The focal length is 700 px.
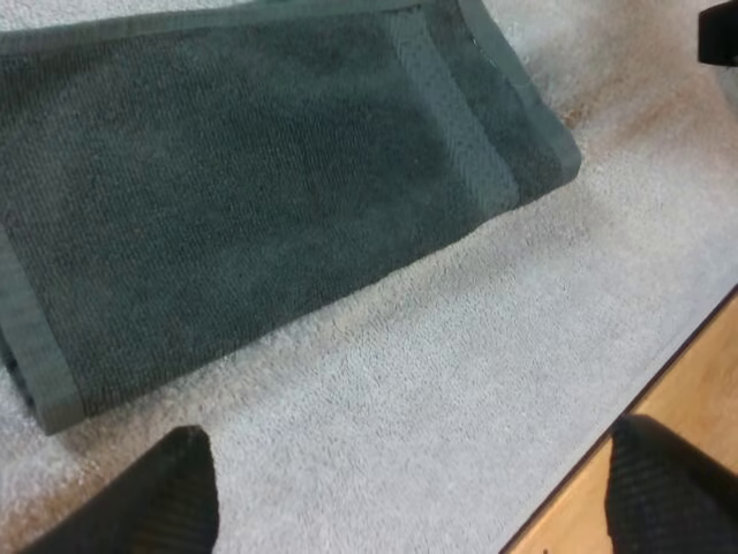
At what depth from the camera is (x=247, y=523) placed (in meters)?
0.291

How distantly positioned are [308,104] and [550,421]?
0.681 ft

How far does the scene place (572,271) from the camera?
0.406 metres

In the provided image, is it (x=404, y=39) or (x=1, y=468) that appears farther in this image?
(x=404, y=39)

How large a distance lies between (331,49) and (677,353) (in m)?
0.275

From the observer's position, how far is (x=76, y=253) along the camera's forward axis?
0.907 ft

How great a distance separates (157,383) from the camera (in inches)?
11.12

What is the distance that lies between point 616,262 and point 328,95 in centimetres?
20.2

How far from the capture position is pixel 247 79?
32.4 centimetres

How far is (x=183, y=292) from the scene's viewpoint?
29.3 centimetres

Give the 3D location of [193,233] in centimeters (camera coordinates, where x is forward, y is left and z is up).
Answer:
(30.0, 8.1, 2.4)

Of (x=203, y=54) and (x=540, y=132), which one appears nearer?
(x=203, y=54)

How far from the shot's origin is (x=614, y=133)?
0.442 metres

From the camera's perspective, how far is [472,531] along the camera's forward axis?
1.125 feet

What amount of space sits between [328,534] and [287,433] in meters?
0.048

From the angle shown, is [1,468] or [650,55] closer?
[1,468]

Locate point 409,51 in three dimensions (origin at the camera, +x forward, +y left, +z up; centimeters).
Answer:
(37.3, -1.4, 12.6)
